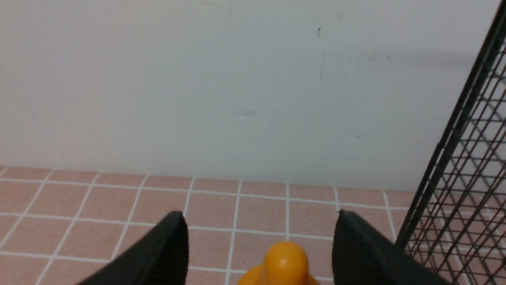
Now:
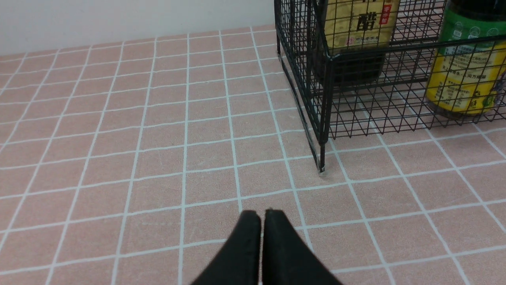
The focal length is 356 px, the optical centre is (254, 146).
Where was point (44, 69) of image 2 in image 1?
[15, 213]
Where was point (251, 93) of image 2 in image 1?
out of view
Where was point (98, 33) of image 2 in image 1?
[111, 160]
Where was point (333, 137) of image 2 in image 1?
out of view
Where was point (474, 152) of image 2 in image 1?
out of view
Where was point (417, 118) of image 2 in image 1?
out of view
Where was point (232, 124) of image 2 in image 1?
out of view
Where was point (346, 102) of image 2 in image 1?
out of view
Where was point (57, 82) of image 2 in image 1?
[21, 253]
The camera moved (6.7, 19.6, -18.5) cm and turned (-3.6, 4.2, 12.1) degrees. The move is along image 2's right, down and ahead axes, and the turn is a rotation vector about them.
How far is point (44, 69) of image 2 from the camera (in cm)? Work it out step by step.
Same point in image 1: (15, 213)
Lens distortion: small
Without the rotation = (15, 213) rotated by (3.6, -4.2, -12.1) degrees = (-3, 246)
Parallax in y = 246 - 69 = 177 px
Pixels from centre = 246 - 146 = 100 px
Depth = (focal length × move down - pixels from centre × move ahead) / parallax = (356 × 19.6 - 100 × (-18.5)) / 177 = (6977.6 - (-1850)) / 177 = 8827.6 / 177 = 49.9 cm
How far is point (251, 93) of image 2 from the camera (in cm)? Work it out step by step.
Same point in image 1: out of view, so can't triangulate
Depth ≈ 43.1 cm
